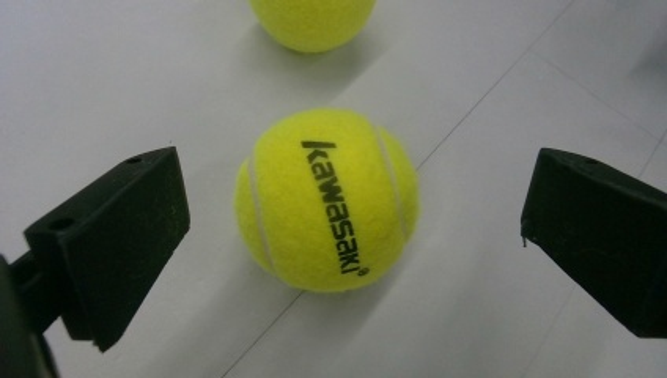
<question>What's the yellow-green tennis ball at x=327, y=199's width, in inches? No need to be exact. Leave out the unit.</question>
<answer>2</answer>
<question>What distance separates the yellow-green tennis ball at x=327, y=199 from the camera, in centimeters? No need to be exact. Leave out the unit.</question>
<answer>10</answer>
